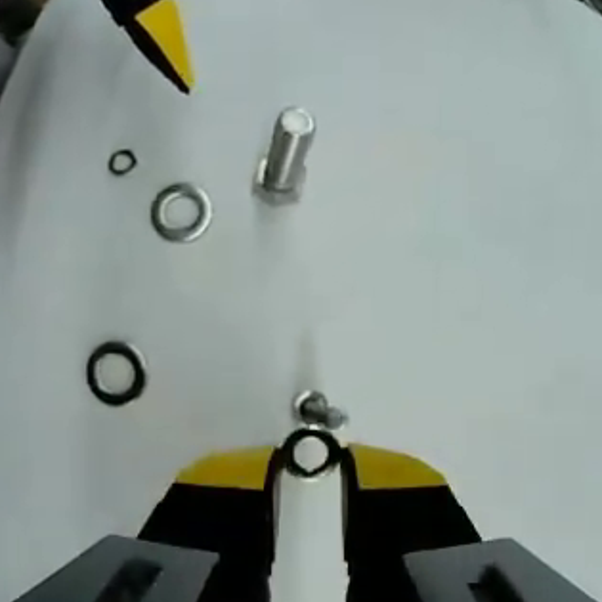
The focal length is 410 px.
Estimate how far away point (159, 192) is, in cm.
23.1
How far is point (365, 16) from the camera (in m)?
0.30
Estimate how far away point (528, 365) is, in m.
0.24
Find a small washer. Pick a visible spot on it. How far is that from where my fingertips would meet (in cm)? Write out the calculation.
Where the fingertips would meet: pixel (305, 456), depth ≈ 12.5 cm
Small washer: pixel (178, 234), depth ≈ 22.5 cm
Ahead = object depth - fingertip depth = 22.5 - 12.5 = 10.0 cm
Right of the fingertips ≈ -6.9 cm
Down from the fingertips ≈ -8.3 cm
Distance = sqrt(ahead^2 + right^2 + down^2) = sqrt(10.0^2 + (-6.9)^2 + (-8.3)^2) = 14.7 cm
